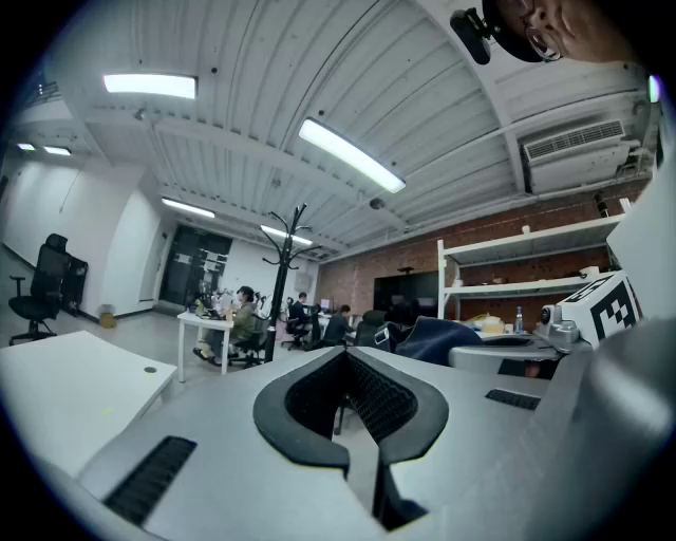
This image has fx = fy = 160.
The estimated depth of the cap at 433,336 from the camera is 0.17 m.
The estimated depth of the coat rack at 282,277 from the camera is 0.91 m.
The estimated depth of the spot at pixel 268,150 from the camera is 1.62 m.
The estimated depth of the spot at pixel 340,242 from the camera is 4.57 m.
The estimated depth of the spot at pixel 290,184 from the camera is 2.38 m.
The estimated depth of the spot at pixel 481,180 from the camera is 1.60 m.
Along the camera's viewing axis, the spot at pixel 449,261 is 2.13 m out.
